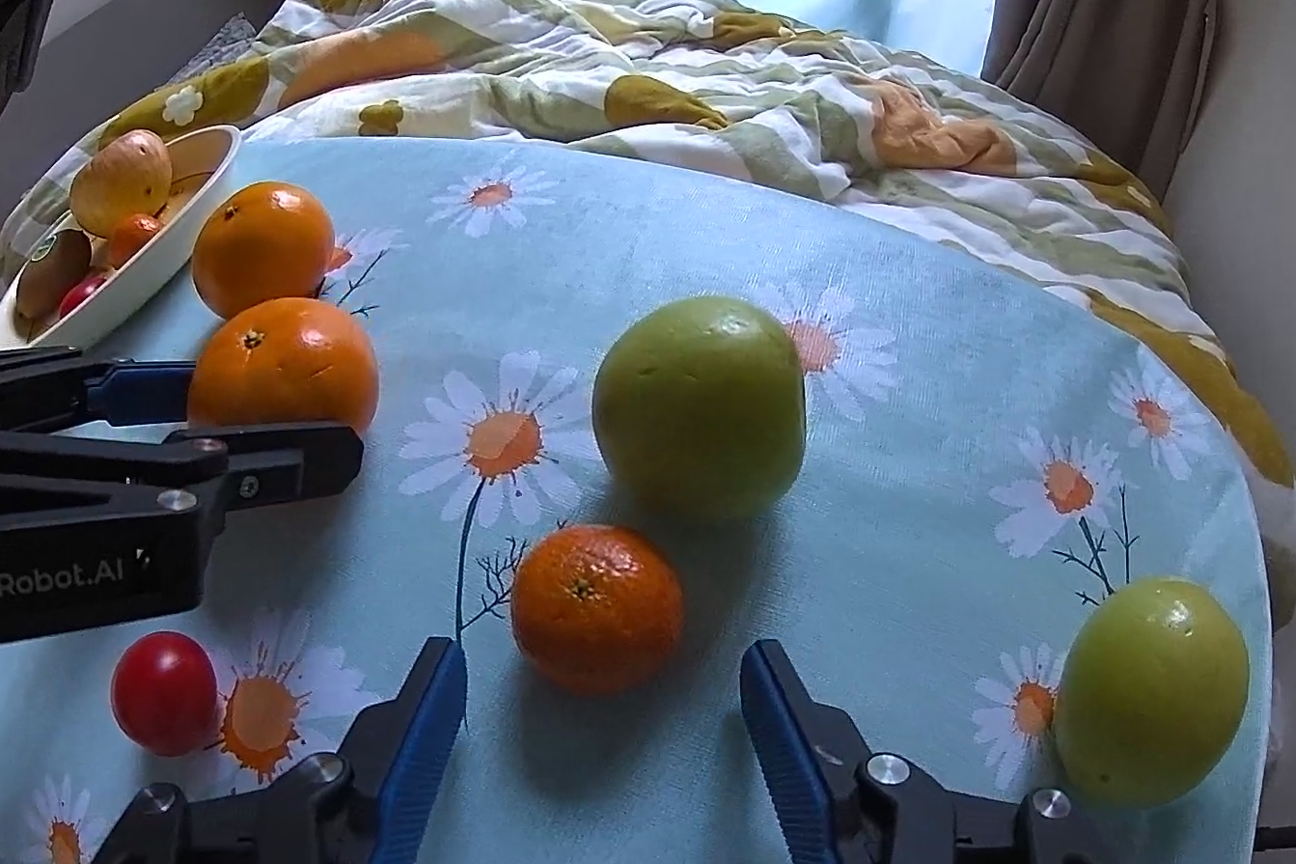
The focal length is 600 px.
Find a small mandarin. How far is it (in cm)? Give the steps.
Position in the image: (597, 606)
Endpoints: (512, 613), (683, 604)
Apparent size = √((683 − 512)² + (613 − 604)²) = 171 px
True size ≈ 3.4 cm
Distance from the camera = focal length × true size ÷ apparent size = 600 × 3.4 ÷ 171 = 11.9 cm
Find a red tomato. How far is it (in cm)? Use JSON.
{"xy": [163, 692], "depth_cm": 11.1}
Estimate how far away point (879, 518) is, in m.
0.145
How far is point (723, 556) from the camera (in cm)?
14.4
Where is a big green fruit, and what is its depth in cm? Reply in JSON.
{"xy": [699, 410], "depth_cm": 11.1}
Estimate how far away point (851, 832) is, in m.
0.068
